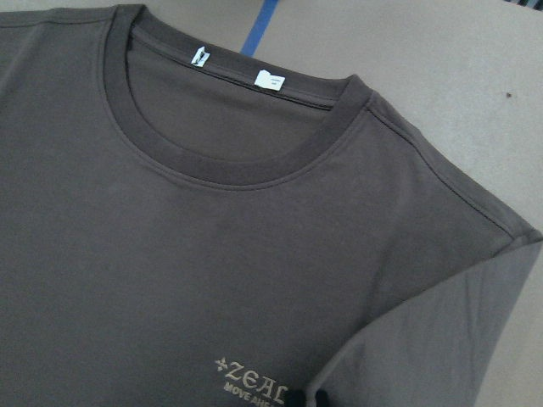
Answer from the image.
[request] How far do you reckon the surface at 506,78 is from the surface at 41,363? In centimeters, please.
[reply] about 36.2 cm
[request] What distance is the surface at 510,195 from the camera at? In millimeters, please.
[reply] about 259 mm
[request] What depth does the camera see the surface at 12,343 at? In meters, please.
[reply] about 0.239 m
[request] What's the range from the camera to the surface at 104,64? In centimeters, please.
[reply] about 29.1 cm
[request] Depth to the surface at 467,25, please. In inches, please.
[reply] about 11.6 in
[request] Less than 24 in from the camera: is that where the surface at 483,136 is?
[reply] yes
